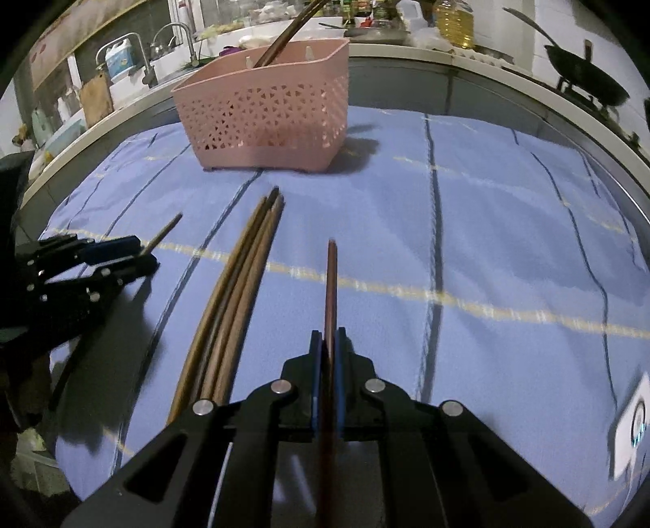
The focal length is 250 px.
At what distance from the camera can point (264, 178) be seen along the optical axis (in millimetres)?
212

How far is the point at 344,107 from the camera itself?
0.645 ft

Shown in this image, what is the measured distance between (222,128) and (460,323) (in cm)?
24.6

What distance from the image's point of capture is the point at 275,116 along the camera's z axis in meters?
0.170

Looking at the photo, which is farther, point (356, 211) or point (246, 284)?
point (356, 211)

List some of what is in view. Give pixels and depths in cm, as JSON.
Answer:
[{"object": "dark reddish chopstick", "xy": [331, 284], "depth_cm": 14.6}]

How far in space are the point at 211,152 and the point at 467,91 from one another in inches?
29.54

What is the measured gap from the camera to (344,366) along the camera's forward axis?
9.0 centimetres

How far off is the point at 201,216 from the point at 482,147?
331 millimetres

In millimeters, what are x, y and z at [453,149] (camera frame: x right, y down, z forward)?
(147, -150, 235)

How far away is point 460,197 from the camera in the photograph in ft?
0.593

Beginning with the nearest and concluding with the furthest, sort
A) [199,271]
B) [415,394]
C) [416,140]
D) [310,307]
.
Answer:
[415,394] → [310,307] → [199,271] → [416,140]

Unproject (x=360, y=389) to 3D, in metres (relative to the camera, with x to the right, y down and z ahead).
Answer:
(0.011, 0.037, 0.077)

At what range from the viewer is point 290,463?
94 millimetres

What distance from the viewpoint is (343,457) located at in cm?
9.4

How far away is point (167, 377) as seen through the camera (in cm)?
12.0

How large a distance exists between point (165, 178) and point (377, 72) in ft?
2.094

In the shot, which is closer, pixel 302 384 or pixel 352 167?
pixel 302 384
